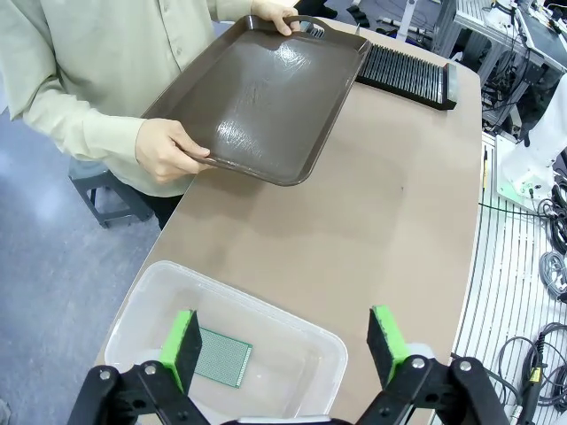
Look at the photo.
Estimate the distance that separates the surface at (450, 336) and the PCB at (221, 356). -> ~41.3 centimeters
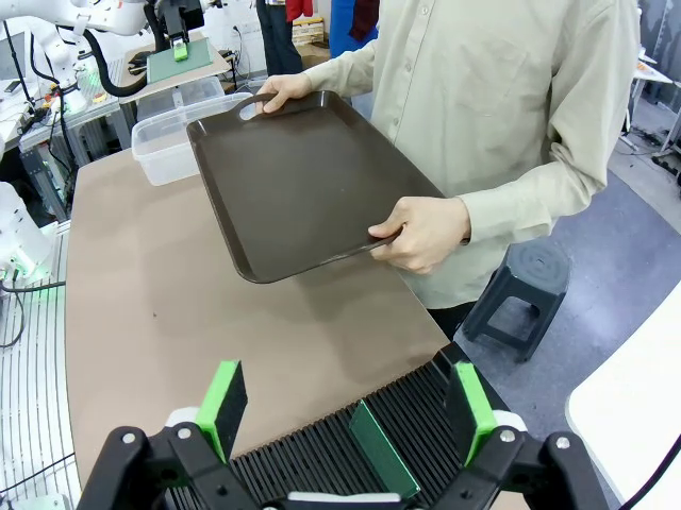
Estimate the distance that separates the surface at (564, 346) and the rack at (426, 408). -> ~136.9 centimeters
